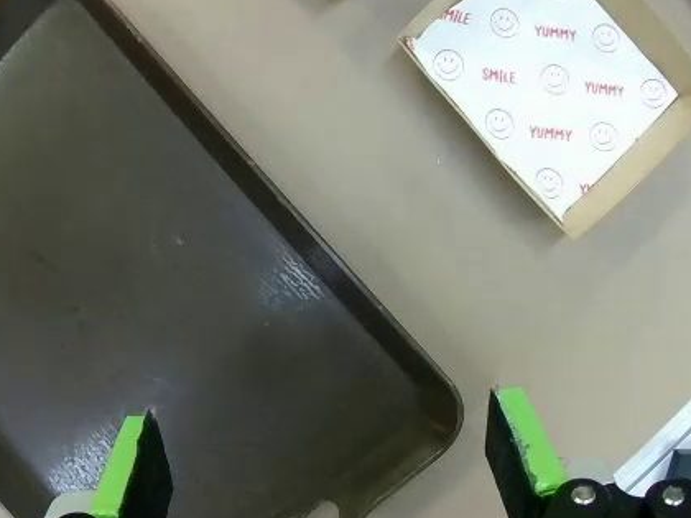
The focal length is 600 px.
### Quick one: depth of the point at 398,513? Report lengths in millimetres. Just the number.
345

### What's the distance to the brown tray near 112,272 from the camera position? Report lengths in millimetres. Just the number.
340

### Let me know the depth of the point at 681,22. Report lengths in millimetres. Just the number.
318

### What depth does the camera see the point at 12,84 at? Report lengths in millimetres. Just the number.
336

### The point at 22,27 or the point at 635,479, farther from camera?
point at 635,479

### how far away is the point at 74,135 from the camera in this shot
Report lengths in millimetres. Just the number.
336

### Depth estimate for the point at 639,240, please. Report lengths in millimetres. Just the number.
329

